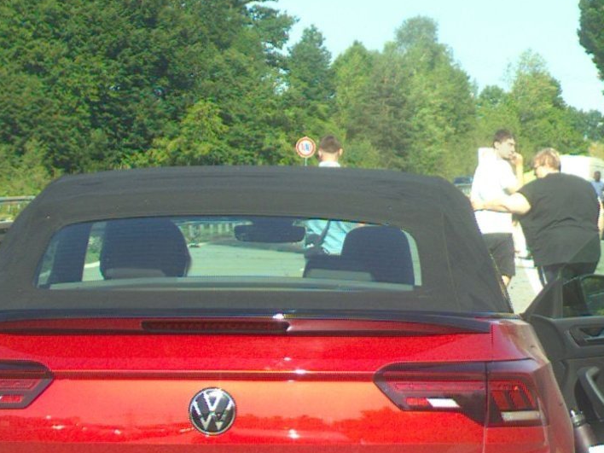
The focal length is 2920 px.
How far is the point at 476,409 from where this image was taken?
6964 millimetres

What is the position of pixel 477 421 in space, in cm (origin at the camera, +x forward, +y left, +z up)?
(695, -42, -46)

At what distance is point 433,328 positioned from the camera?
707cm

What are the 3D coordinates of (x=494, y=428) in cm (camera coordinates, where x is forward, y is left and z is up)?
(693, -46, -48)

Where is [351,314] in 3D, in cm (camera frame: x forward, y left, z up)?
(700, -12, -21)

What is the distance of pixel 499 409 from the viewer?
22.2 feet

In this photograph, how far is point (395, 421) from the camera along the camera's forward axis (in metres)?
6.89

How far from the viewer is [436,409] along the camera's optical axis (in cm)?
693

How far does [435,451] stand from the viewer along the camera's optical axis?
692 cm

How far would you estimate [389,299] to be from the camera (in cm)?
736

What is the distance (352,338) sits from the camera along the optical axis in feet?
22.8

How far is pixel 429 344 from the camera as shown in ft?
22.5
